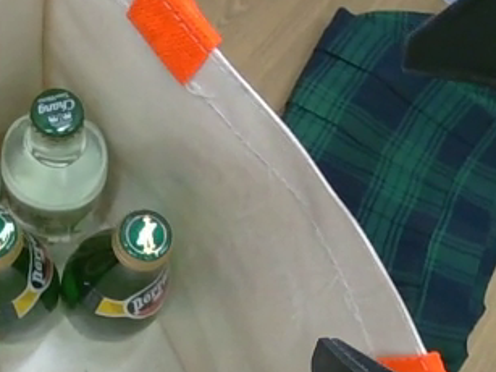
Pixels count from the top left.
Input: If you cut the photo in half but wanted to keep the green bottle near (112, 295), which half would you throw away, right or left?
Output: right
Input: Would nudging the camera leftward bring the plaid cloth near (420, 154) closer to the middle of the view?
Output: no
